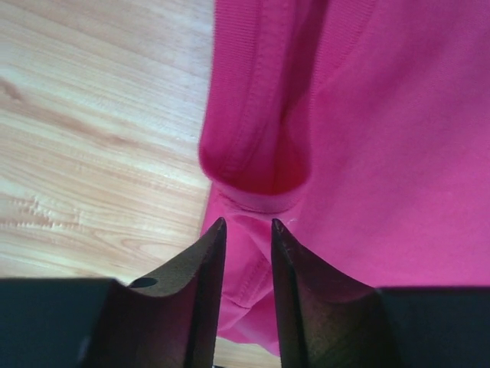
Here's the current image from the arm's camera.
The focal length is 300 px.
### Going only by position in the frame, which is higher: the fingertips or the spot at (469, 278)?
The fingertips.

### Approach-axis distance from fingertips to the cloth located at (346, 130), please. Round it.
0.04 m.

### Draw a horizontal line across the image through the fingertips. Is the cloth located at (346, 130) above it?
Yes.

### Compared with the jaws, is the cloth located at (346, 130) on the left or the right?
Right.

